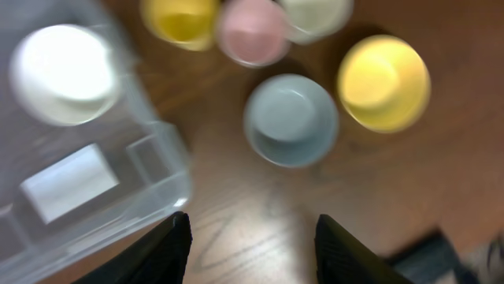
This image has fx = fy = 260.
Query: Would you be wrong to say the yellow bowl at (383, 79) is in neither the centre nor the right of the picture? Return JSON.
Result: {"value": "yes"}
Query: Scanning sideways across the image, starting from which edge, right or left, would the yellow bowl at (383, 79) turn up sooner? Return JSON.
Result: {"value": "right"}
